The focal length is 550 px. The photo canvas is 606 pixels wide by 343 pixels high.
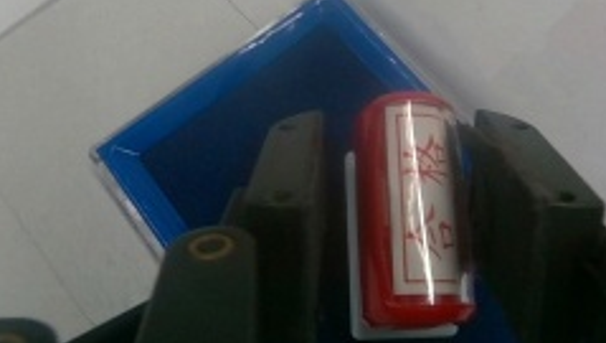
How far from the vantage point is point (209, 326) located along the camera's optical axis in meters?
0.059

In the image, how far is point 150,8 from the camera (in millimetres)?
186

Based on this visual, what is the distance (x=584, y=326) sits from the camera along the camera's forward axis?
0.074m

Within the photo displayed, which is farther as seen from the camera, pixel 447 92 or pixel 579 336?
pixel 447 92

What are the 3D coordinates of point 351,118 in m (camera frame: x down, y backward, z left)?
(-0.015, -0.154, -0.014)

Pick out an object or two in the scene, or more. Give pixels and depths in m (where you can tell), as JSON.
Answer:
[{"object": "red stamp", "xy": [419, 204]}, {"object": "shallow blue-lined case", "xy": [193, 138], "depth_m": 0.155}, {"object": "small white holder", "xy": [358, 323]}]

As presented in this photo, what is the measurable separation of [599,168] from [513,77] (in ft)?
0.125

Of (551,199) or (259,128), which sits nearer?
(551,199)

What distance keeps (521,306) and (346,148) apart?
0.264 ft

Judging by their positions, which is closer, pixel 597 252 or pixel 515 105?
pixel 597 252

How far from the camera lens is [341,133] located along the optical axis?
0.153 meters

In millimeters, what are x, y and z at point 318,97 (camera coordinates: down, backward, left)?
(-21, -156, -5)

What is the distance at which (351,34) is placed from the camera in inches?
6.28

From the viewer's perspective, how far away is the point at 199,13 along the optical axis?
0.605ft

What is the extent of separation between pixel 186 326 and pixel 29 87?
0.489 feet

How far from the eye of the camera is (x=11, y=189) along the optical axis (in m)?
0.172

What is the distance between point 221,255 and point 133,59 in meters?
0.128

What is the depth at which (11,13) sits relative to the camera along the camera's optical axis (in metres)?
0.188
